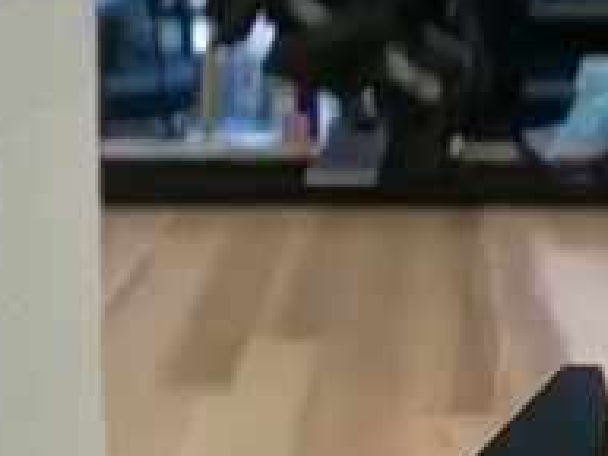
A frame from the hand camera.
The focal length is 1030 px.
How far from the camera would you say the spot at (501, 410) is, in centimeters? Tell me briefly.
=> The spot at (501, 410) lies at roughly 48.9cm from the camera.
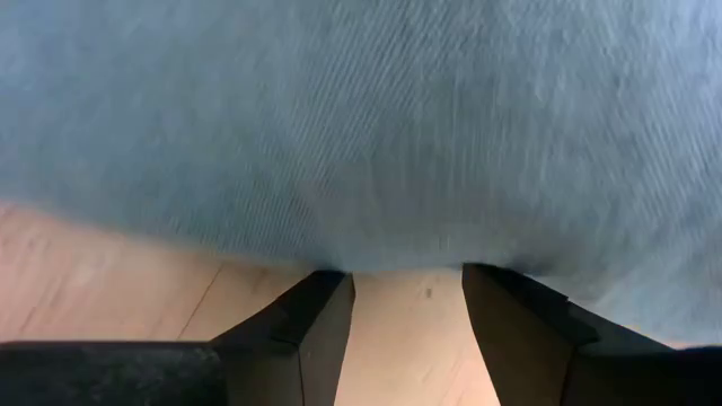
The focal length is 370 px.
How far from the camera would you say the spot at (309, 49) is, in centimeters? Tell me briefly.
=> The spot at (309, 49) lies at roughly 7.1cm from the camera.
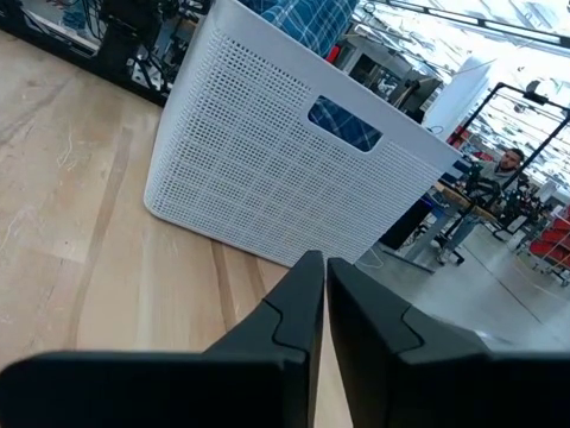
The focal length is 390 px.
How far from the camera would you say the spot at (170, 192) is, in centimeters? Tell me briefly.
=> The spot at (170, 192) lies at roughly 37.6cm from the camera.
